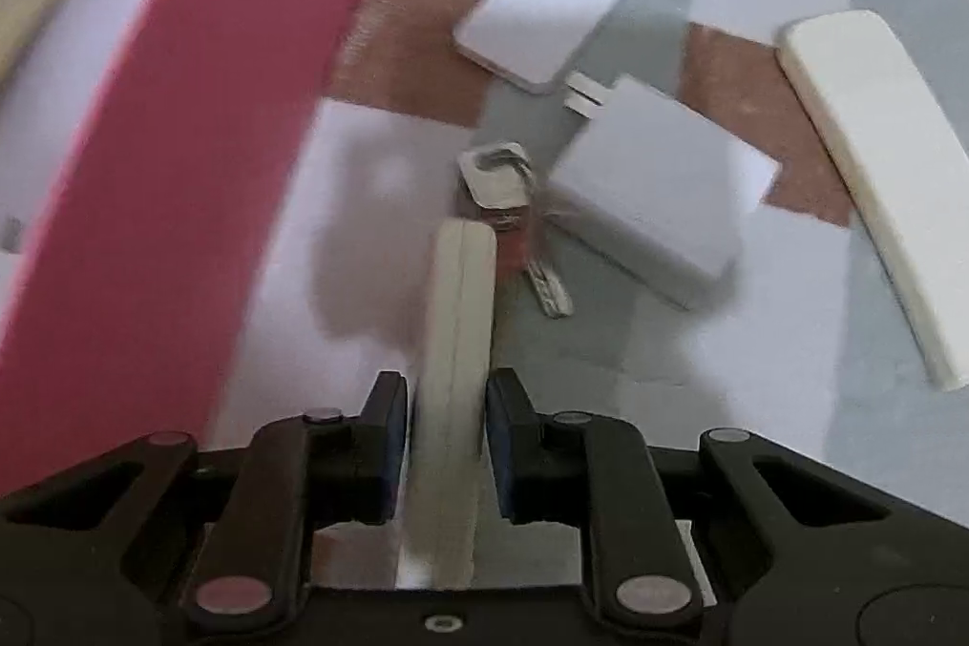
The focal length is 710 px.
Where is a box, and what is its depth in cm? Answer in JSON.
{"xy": [204, 103], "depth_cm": 15.3}
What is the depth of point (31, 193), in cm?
22.6
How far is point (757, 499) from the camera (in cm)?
7.1
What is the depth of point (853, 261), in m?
0.201
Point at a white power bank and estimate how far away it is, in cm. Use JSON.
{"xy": [553, 3], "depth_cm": 24.2}
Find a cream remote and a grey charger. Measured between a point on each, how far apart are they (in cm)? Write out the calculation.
Cream remote: at (457, 332), depth ≈ 13.6 cm
Grey charger: at (653, 189), depth ≈ 18.9 cm
Gap in the image plane ≈ 6.3 cm
Depth gap = 18.9 - 13.6 = 5.3 cm
Total distance = √(gap in the image plane² + depth gap²) = √(6.3² + 5.3²) = 8.2 cm
